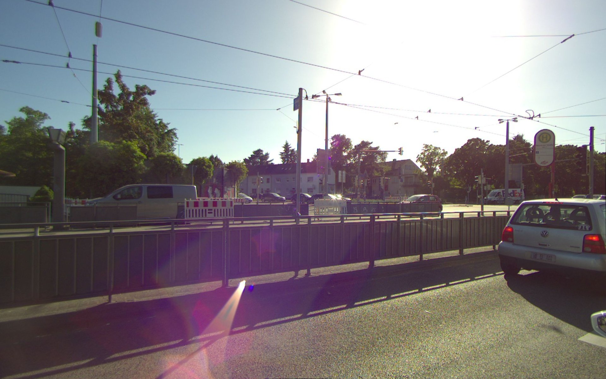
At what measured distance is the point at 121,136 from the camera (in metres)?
24.0

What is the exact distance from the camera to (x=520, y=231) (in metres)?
5.58

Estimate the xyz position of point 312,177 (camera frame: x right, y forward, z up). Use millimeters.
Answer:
(1866, 78722, 3481)

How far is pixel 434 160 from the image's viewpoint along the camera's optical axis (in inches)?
2945

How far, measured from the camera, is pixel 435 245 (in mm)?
6967

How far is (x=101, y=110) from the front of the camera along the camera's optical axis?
2337 centimetres

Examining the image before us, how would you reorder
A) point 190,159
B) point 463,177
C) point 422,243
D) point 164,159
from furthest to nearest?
point 463,177 > point 190,159 > point 164,159 > point 422,243

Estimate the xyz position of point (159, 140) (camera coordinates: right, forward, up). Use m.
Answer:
(-21.64, 46.20, 7.33)

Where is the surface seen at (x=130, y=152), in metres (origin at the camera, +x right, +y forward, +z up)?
(-11.45, 20.36, 2.48)

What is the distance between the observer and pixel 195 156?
80.7 feet

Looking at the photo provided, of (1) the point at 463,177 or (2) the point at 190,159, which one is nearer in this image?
(2) the point at 190,159

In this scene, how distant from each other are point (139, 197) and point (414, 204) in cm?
1612

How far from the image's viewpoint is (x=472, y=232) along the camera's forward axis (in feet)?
25.4

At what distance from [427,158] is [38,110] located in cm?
7131

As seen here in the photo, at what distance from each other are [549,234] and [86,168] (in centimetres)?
2248

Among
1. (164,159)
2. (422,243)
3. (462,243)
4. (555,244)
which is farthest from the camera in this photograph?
(164,159)

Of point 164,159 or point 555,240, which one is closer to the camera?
point 555,240

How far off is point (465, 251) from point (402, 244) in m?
1.95

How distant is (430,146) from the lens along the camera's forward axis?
247ft

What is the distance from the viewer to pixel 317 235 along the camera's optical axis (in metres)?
5.38

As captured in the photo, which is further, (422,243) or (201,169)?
(201,169)

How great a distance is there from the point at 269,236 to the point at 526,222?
453 centimetres

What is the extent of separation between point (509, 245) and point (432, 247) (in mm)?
1632
